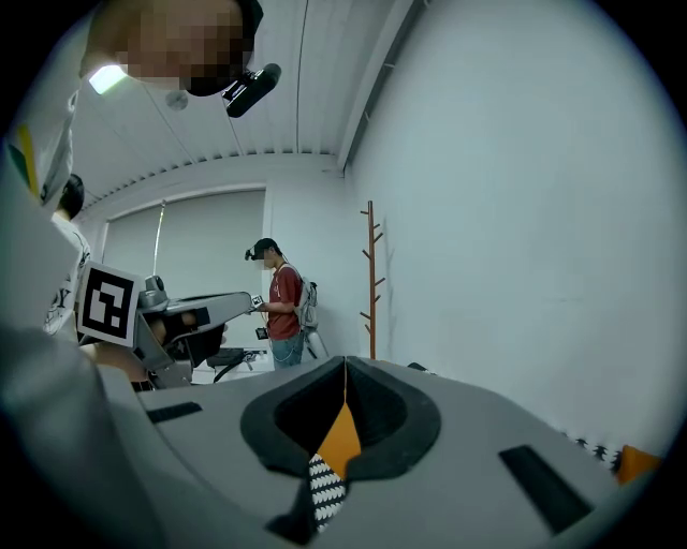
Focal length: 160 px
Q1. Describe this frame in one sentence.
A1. A fisheye view over a grey gripper with black jaws in a white-walled room, with a few people around, one of them holding a device, and a wooden stand against the wall.

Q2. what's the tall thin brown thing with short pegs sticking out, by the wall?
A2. a coat rack

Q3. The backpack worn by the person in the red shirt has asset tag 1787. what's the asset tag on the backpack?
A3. 1787

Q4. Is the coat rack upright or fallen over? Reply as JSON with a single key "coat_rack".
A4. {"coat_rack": "upright"}

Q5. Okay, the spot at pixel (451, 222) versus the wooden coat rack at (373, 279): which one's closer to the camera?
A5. spot at pixel (451, 222)

